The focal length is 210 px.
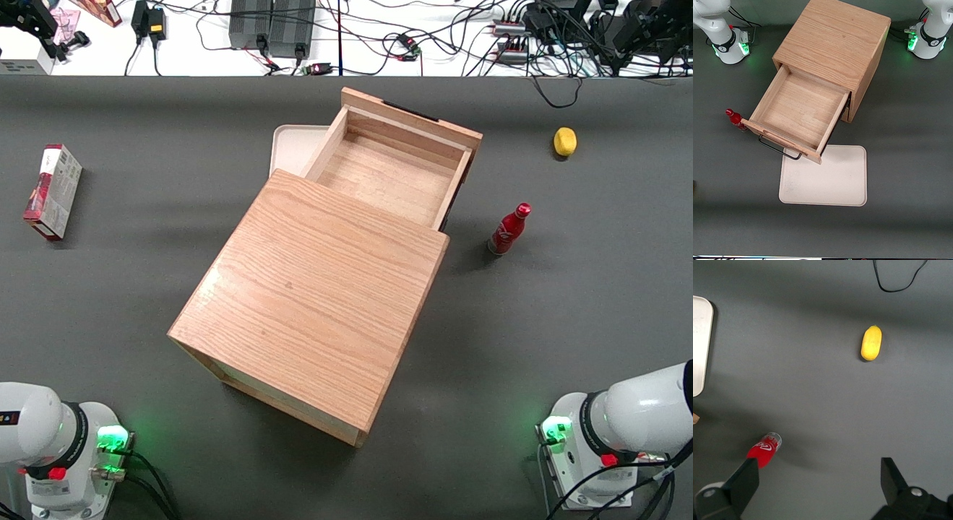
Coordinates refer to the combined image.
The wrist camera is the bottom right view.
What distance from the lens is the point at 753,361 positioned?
577 millimetres

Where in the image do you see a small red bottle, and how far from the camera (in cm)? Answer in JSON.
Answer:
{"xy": [763, 453], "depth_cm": 47.5}

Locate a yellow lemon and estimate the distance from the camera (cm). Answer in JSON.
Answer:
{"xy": [871, 343], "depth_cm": 51.1}

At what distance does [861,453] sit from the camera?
0.59 m

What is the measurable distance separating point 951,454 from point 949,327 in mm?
357

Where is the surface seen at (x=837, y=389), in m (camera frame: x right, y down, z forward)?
(0.040, -0.001, 0.576)

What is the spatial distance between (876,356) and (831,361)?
0.12 metres

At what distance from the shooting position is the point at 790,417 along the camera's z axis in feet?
1.93

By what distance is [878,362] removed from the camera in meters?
0.56

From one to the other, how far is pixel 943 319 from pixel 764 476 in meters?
0.67

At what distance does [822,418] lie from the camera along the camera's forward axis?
58.6 centimetres

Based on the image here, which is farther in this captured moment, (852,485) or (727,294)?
(852,485)

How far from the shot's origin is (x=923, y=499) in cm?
8.9

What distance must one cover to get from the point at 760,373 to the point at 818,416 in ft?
0.65

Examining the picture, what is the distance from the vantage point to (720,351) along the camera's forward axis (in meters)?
0.58

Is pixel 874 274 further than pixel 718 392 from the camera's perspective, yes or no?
No

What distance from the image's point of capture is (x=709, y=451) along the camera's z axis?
611 mm

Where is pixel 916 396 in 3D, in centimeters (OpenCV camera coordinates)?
(26.1, 1.9, 56.9)
